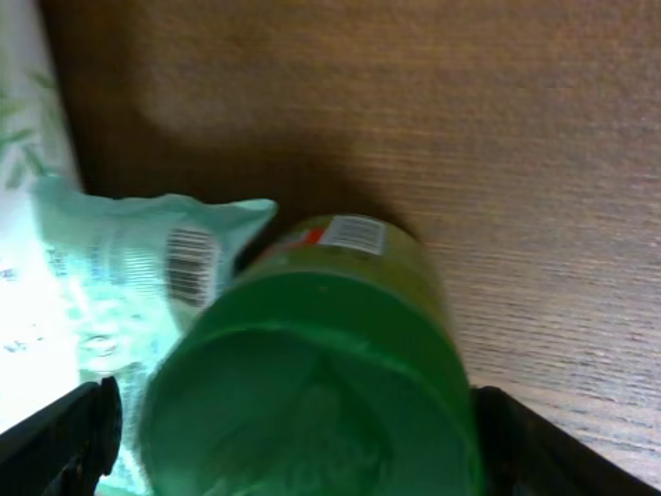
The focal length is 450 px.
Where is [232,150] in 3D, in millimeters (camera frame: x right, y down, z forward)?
(-34, -34, 152)

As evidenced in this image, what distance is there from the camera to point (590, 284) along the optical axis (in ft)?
0.486

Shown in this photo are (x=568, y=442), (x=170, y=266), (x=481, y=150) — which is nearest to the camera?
(x=568, y=442)

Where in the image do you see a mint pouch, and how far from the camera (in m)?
(145, 270), 0.121 m

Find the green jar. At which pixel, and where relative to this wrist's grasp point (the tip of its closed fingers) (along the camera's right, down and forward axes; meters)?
(310, 372), offset (0.007, -0.014, -0.021)

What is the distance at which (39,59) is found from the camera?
0.435 ft

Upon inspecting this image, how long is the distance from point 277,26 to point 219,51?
2.1 cm

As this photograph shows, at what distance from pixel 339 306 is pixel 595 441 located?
13.5cm

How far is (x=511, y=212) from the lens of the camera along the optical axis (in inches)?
5.71

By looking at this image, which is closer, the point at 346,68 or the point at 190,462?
the point at 190,462

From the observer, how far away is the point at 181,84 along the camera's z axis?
148mm

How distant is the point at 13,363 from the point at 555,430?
0.165 meters

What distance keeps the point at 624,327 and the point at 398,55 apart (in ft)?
0.363

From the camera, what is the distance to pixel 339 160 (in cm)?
14.8

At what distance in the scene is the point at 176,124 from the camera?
0.500 ft

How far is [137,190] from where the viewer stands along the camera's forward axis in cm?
16.2

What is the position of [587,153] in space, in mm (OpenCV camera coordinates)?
(74, -28, 137)

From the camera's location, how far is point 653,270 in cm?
14.4

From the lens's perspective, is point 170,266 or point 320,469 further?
point 170,266
